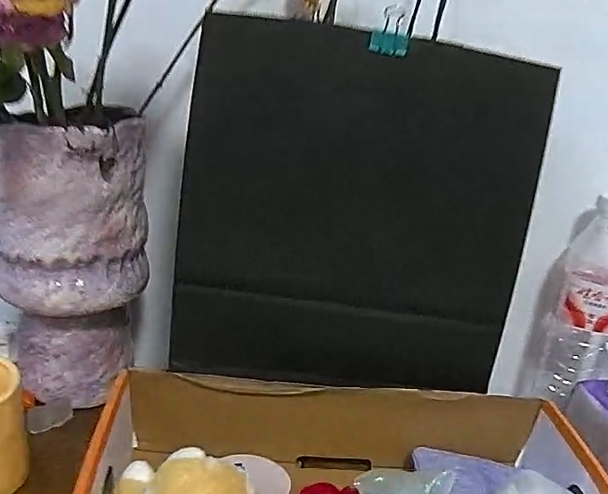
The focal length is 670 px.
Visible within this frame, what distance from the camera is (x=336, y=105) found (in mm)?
453

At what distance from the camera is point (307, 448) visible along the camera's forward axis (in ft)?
1.606

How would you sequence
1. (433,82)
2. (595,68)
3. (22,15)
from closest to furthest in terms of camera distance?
(22,15) → (433,82) → (595,68)

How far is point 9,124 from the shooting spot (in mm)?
456

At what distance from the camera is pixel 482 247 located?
47.5 cm

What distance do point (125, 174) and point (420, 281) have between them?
0.236 metres

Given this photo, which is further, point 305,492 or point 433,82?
point 433,82

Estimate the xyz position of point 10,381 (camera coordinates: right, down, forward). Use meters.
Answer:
(-0.211, 0.089, 0.437)

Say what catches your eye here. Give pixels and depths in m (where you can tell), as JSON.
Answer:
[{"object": "open cardboard box", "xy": [324, 410], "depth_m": 0.481}, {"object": "lilac cloth", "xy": [466, 473]}, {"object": "black paper bag", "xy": [360, 210], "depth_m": 0.471}]

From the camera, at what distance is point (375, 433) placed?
490mm

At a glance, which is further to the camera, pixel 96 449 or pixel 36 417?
pixel 36 417

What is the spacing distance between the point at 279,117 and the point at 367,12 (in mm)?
157

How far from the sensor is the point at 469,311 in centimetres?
48.9

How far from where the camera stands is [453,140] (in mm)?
456

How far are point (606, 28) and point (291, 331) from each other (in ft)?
1.278

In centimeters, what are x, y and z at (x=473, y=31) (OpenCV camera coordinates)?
(14.2, -19.1, 54.7)

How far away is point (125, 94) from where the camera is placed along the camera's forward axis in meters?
0.563

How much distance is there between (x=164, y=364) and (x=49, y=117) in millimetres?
272
